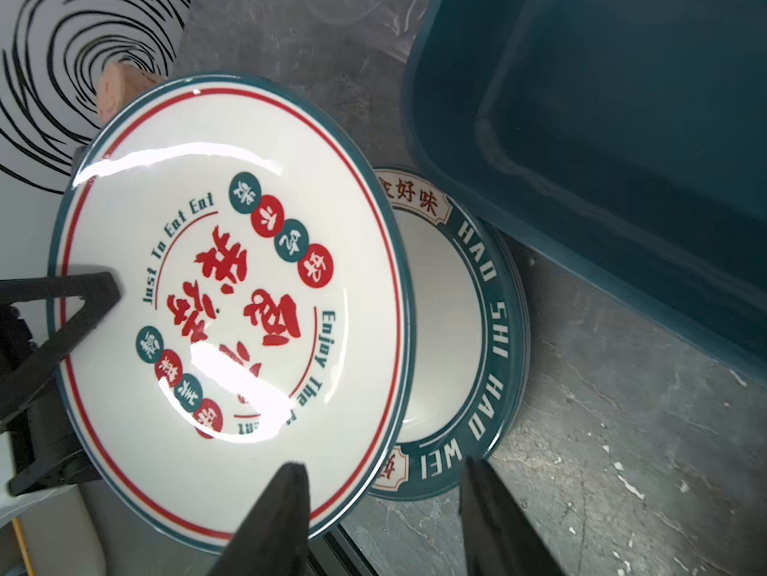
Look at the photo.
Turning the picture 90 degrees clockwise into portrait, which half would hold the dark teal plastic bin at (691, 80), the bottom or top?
bottom

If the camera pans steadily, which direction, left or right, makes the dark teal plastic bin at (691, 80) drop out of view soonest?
left

